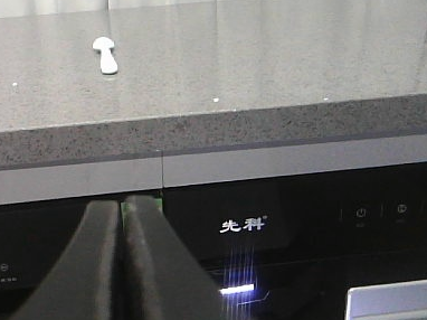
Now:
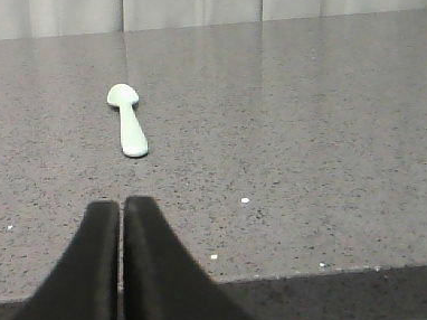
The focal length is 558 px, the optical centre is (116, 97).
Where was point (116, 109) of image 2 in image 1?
[99, 51]
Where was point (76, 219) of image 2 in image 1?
[72, 99]
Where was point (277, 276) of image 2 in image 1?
[180, 115]
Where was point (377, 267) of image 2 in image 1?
[234, 110]
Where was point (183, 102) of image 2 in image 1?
[145, 48]
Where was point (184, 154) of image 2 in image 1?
[140, 72]
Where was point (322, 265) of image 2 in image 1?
[205, 110]
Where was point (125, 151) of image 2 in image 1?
[103, 71]
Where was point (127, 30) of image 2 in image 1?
[111, 8]
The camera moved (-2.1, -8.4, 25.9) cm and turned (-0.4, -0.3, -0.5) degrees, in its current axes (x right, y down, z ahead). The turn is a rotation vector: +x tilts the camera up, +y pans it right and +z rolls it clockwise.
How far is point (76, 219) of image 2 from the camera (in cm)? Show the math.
Match in image 1: (72, 99)
Lens distortion: small
Corrected for the turn = (72, 99) rotated by (0.4, 0.3, 0.5) degrees = (75, 95)
Shift in y = 95 − 219 = -124 px
Pixels from centre = 95 − 97 = -2 px
Depth = (focal length × move down − pixels from centre × move ahead) ÷ shift = (558 × (-8.4) − (-2) × 25.9) ÷ (-124) = (-4687.2 − (-51.8)) ÷ (-124) = -4635.4 ÷ (-124) = 37.4 cm
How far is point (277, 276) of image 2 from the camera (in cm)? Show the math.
Match in image 1: (180, 115)
Lens distortion: small
Corrected for the turn = (180, 115) rotated by (0.4, 0.3, 0.5) degrees = (183, 112)
Shift in y = 112 − 276 = -164 px
Pixels from centre = 112 − 97 = 15 px
Depth = (focal length × move down − pixels from centre × move ahead) ÷ shift = (558 × (-8.4) − 15 × 25.9) ÷ (-164) = (-4687.2 − 388.5) ÷ (-164) = -5075.7 ÷ (-164) = 30.9 cm
